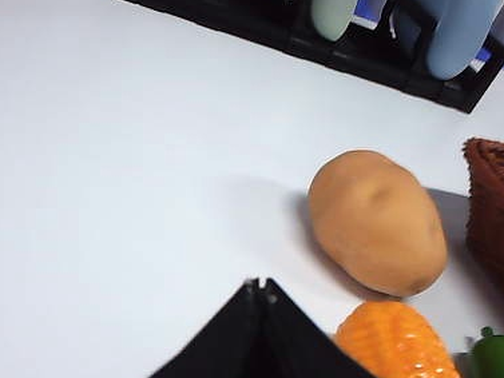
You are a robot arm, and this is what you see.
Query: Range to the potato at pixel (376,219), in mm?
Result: 303 mm
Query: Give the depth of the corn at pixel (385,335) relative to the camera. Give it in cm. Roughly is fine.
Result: 24 cm
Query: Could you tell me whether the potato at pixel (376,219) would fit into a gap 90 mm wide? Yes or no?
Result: Yes
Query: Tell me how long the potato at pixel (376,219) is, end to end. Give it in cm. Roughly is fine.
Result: 9 cm
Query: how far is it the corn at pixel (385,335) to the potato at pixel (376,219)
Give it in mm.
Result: 77 mm
